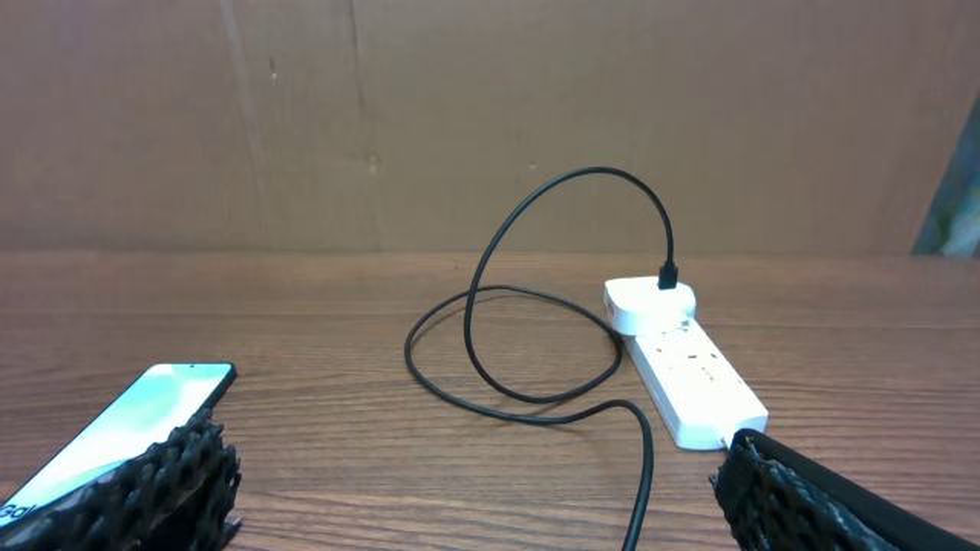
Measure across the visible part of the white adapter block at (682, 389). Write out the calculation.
Real span ≈ 6.3 cm
Edge pixels: (655, 403), (731, 366)
Span in pixels = √((731 − 655)² + (403 − 366)²) = 85 px
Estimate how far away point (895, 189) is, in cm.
55.8
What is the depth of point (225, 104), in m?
0.571
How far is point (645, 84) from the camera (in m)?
0.530
